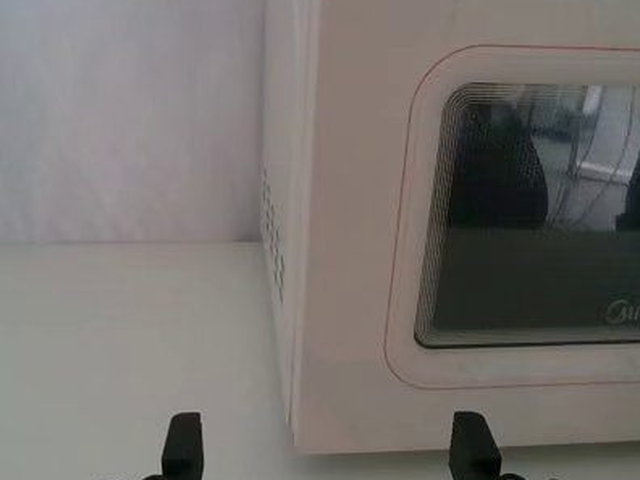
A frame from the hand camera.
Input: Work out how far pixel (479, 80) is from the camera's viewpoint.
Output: 251 millimetres
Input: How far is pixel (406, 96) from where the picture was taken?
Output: 250 millimetres
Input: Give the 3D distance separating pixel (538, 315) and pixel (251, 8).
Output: 326 millimetres
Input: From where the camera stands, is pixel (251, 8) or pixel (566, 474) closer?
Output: pixel (566, 474)
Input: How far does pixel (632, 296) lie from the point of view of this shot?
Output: 315 millimetres
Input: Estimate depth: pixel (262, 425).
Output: 363 millimetres
